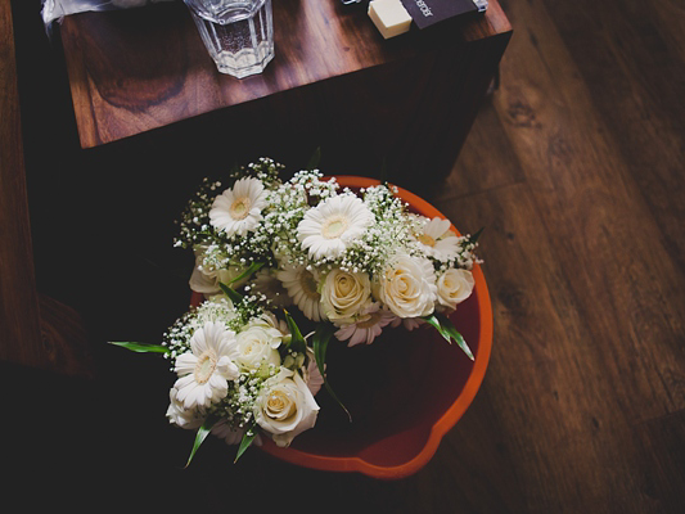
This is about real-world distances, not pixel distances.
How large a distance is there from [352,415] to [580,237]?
84 centimetres

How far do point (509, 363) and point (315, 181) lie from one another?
2.67ft

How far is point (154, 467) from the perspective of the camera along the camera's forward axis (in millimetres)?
1252

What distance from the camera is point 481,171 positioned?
1.53 meters

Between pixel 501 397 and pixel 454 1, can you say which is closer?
pixel 454 1

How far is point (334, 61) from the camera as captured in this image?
3.00 feet

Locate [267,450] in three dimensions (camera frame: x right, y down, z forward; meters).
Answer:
(-0.12, 0.31, 0.84)

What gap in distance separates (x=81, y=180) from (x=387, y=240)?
966mm

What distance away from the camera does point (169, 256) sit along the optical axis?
131 centimetres

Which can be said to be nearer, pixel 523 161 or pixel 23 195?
pixel 23 195

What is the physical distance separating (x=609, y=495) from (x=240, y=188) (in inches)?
44.0

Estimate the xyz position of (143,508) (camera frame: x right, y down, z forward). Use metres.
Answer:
(-0.46, 0.58, 1.23)

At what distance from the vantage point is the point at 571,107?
1.60 meters

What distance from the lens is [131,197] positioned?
1.06 m

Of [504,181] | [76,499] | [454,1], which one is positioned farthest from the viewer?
[504,181]

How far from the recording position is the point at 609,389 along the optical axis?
1339mm

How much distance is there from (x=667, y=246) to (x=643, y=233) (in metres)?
0.07

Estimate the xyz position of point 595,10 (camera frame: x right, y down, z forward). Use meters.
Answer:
(0.80, -0.78, 1.70)

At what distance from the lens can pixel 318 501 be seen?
4.08ft

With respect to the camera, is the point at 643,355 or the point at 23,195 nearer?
the point at 23,195

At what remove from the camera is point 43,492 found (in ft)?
4.00

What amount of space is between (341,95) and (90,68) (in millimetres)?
429

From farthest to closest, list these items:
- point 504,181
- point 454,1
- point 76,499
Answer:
point 504,181
point 76,499
point 454,1
